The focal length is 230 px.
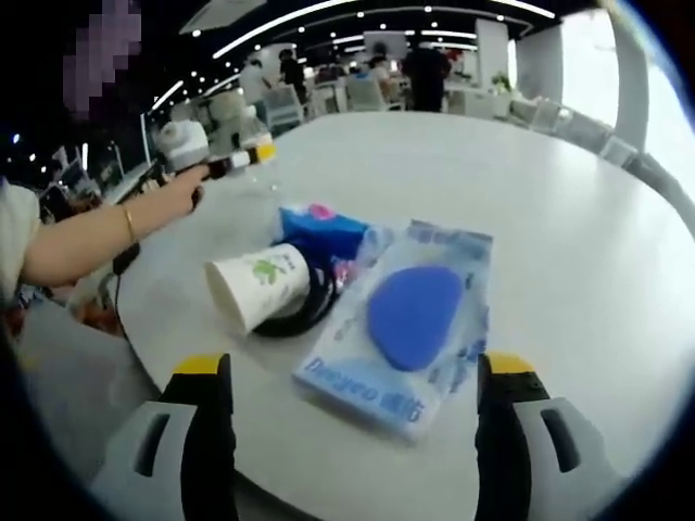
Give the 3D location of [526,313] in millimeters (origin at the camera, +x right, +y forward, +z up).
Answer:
(171, 174, -56)

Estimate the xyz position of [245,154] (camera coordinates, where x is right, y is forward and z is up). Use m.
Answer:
(-0.166, 0.309, 0.159)

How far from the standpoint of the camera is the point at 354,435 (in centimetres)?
13.0

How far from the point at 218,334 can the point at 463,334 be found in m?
0.238

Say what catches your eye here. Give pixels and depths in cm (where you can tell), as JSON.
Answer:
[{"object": "paper cup", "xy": [254, 283], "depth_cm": 16.7}, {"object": "flat wipes packet", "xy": [412, 321], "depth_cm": 17.8}, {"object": "blue tissue pack", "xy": [319, 229], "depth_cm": 24.8}, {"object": "black cable coil", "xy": [314, 309]}]

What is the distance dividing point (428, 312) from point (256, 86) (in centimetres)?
388.2

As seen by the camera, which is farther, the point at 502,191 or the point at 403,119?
the point at 403,119

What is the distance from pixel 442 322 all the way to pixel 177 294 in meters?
0.335

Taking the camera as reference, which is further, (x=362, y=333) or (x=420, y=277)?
(x=420, y=277)

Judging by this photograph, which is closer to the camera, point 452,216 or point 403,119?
point 452,216

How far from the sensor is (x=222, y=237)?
0.340 meters

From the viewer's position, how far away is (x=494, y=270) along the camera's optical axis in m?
0.217

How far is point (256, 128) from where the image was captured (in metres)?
0.347

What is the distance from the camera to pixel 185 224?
411mm

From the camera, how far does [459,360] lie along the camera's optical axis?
0.148 metres

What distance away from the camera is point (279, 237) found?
0.284 meters

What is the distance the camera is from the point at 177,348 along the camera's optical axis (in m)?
0.195

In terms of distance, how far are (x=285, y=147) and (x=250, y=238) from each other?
1.577 ft
